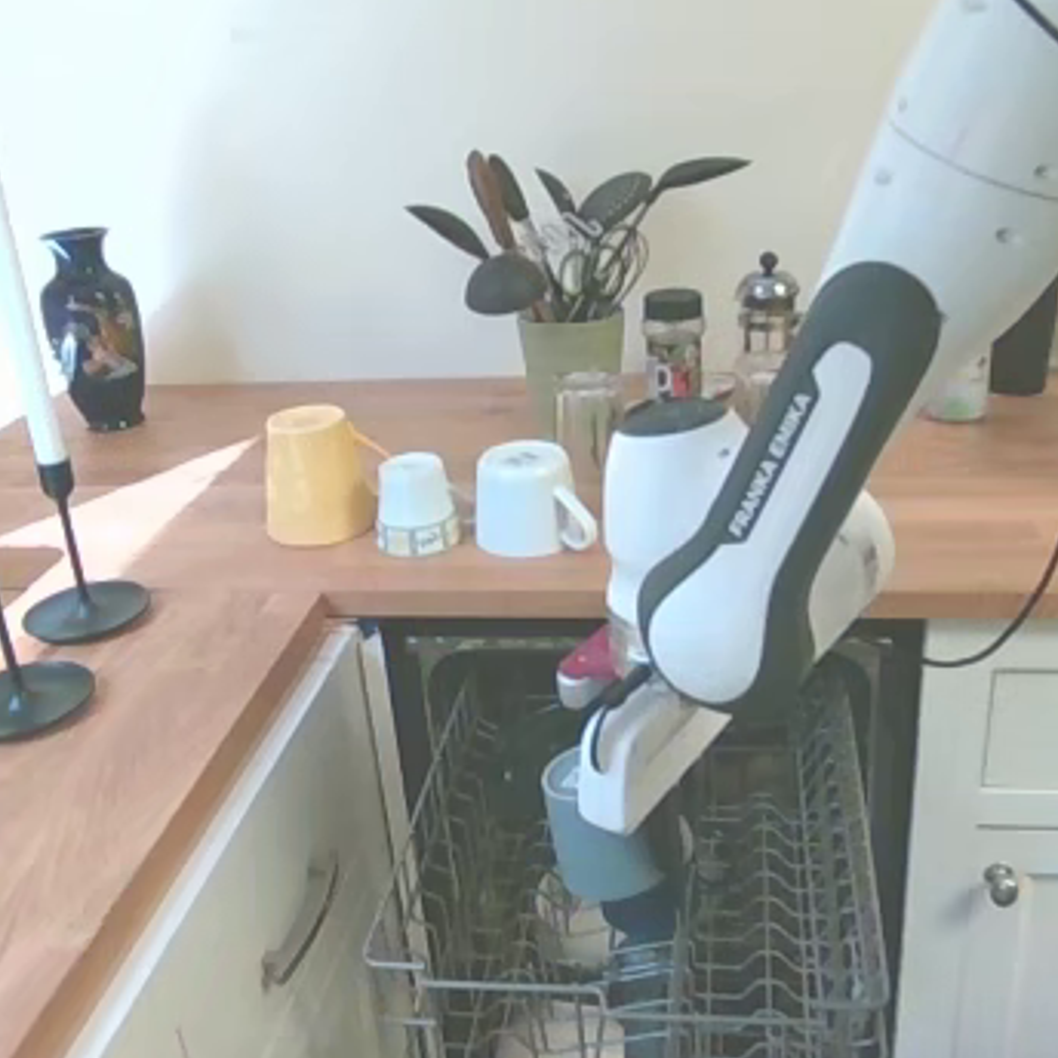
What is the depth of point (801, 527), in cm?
60.5
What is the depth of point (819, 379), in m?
0.582
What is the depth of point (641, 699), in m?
0.782
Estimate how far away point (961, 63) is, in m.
0.541
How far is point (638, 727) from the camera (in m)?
0.761
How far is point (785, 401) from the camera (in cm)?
59.5
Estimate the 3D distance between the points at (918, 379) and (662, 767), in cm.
34.1
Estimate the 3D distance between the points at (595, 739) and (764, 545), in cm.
19.6
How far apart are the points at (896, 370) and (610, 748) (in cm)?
30.9
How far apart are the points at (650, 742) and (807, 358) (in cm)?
30.3
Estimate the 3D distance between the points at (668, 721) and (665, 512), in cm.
15.5
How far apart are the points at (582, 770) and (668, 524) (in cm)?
16.8
